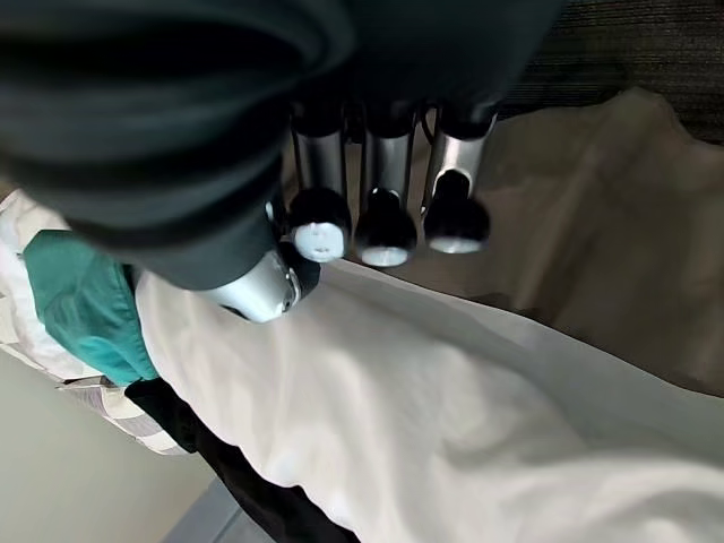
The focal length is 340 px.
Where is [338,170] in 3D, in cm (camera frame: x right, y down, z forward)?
(-0.4, -3.3, 9.8)

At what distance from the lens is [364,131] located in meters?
0.105

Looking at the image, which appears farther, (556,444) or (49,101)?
(556,444)

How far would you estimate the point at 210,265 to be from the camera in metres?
0.075

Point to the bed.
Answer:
[587, 225]

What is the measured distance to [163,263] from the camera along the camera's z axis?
7.0cm

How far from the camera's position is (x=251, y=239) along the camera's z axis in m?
0.076

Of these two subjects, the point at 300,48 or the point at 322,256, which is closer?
the point at 300,48

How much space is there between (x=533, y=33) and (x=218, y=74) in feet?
0.192

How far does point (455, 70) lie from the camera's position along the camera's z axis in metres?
0.067

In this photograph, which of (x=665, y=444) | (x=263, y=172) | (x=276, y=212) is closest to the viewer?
(x=263, y=172)

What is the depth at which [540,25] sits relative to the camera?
6.3 cm

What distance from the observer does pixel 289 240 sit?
0.338ft

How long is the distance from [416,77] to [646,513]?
0.147 metres

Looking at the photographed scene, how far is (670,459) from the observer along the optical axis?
0.109m

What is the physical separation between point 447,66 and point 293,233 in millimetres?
53

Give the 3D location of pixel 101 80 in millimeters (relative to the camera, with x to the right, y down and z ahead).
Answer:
(-29, -23, 39)

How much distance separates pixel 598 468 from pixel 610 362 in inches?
2.06
